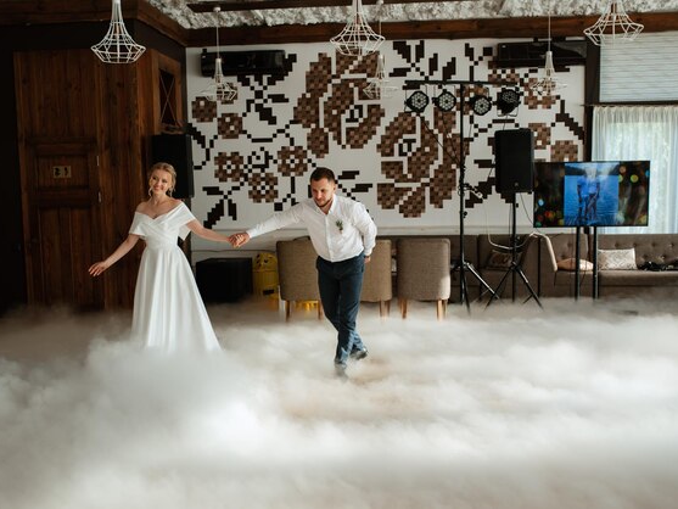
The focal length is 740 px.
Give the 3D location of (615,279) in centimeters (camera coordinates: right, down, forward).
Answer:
(269, 24, 719)

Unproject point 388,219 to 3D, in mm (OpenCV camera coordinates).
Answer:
(569, -396, 8418)

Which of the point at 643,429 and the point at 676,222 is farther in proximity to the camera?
the point at 676,222

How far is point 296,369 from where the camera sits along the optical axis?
479 cm

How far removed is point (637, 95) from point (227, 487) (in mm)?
6935

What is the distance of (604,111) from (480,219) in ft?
5.86

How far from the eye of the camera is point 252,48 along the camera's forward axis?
8401 mm

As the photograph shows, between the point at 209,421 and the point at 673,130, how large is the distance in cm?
654

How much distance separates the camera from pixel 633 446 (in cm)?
329

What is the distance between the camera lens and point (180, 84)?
8209 mm

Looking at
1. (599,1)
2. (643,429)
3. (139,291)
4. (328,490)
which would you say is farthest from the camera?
(599,1)

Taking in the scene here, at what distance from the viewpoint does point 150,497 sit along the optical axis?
2820 millimetres

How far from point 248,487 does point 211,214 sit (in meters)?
5.90

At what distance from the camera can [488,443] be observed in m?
3.38

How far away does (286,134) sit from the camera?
842cm

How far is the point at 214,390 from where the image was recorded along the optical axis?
407cm

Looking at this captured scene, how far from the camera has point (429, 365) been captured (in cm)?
489

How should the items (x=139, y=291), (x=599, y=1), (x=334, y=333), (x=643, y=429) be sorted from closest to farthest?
(x=643, y=429)
(x=139, y=291)
(x=334, y=333)
(x=599, y=1)

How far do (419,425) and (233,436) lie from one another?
91cm

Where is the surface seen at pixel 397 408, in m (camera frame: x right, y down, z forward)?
(0.31, 0.83, 3.96)

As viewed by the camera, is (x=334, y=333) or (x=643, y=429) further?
(x=334, y=333)

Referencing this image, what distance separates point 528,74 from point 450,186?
1499 mm
